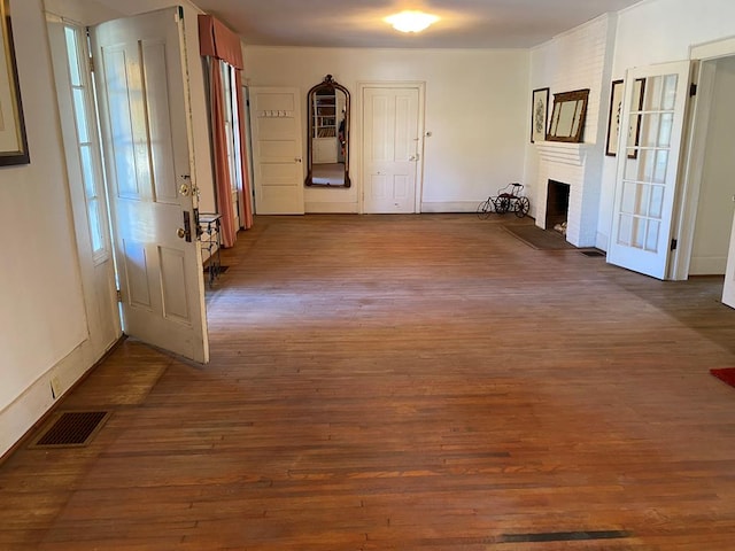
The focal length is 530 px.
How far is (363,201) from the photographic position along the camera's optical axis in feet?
31.6

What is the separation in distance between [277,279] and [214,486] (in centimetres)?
337

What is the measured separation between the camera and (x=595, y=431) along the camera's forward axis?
9.15ft

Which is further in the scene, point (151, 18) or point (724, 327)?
point (724, 327)

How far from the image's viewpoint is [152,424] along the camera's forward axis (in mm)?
2857

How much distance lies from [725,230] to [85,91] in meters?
5.89

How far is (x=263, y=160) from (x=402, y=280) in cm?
472

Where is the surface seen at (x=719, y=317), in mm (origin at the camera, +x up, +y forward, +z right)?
(-346, 4395, 2907)

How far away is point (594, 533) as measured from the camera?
6.81 feet

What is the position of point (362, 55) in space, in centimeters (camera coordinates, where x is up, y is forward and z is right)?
(374, 905, -9)

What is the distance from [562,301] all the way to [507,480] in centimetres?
279

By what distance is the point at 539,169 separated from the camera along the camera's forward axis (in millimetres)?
8625

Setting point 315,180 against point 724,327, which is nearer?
point 724,327

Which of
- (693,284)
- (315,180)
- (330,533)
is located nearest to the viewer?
(330,533)

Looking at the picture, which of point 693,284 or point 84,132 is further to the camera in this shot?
point 693,284

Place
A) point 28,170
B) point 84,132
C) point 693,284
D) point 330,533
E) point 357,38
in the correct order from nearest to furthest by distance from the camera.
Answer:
point 330,533 < point 28,170 < point 84,132 < point 693,284 < point 357,38

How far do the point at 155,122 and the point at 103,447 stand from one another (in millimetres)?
1884

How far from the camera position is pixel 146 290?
12.2 feet

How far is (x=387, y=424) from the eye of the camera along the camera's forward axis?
9.38ft

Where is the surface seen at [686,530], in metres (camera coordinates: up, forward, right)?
(-1.00, 2.09, 1.25)

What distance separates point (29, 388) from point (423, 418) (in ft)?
6.82

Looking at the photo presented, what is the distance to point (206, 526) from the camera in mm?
2105

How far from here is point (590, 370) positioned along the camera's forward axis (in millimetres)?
3477
